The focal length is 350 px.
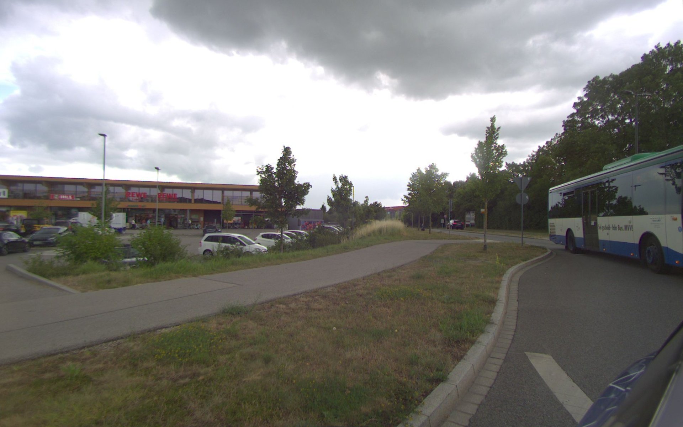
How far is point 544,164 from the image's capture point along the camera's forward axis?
163ft

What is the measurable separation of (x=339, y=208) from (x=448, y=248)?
1781cm

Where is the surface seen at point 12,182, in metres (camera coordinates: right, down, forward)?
(-54.18, -4.44, 59.04)

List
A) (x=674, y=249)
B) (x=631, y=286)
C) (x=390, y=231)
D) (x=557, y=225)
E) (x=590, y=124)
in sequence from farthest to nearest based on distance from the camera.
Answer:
(x=590, y=124), (x=390, y=231), (x=557, y=225), (x=674, y=249), (x=631, y=286)

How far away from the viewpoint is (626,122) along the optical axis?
112 feet

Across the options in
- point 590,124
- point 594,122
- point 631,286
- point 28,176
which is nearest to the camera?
point 631,286

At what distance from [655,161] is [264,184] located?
14.6 meters

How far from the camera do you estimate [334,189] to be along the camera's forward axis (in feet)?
114

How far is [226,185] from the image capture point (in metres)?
66.6

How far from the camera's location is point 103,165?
88.0 feet

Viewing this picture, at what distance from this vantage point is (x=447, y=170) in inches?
1240

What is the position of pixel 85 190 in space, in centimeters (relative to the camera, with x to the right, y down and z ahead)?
(-4409, -320, 6188)

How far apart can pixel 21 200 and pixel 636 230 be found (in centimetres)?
6945

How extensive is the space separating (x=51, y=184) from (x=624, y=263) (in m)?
76.9

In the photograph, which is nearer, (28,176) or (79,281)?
(79,281)

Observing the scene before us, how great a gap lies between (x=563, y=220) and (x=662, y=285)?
943 cm

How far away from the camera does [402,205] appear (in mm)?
38013

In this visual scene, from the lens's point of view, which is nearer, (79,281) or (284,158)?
(79,281)

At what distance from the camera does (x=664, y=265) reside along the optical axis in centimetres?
879

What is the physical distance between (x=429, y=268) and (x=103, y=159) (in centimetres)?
2728

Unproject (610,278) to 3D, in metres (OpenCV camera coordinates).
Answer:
(6.32, 1.53, 8.14)

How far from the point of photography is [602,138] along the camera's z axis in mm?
31440

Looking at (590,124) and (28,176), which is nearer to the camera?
(590,124)
